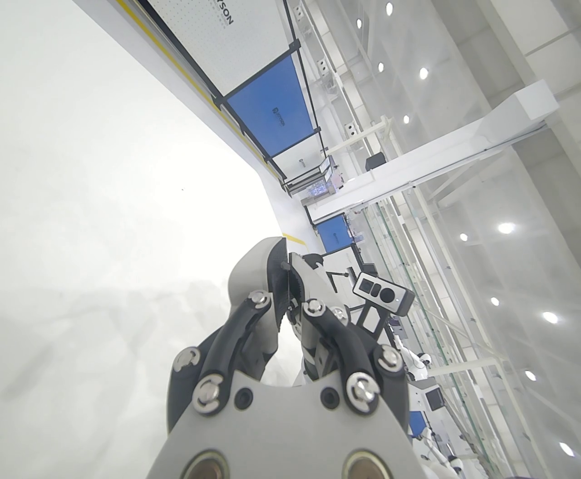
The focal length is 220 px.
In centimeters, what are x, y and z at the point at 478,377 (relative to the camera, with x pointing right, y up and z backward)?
(410.2, -266.3, -429.5)

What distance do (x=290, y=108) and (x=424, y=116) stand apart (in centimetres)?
324.0

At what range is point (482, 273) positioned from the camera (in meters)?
3.983

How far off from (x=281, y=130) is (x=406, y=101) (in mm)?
3416

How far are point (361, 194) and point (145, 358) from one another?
4.251 metres

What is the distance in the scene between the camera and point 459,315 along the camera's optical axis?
4512mm

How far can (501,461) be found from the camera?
3.894 meters

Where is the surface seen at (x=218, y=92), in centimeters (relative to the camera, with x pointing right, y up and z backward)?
(-66.1, 153.3, -193.1)

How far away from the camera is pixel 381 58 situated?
4495 mm

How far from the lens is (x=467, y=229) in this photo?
4.033m

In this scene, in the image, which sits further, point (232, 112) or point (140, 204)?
point (232, 112)

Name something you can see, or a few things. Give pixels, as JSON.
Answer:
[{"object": "thin black zip tie", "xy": [288, 286]}]

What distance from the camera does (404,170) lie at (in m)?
3.553

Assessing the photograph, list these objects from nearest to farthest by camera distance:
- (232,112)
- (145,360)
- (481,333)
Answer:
(145,360) → (232,112) → (481,333)

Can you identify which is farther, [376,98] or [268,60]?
[376,98]

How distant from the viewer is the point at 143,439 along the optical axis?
0.148 m

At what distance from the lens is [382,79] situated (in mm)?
4656

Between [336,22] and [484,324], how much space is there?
798.5cm
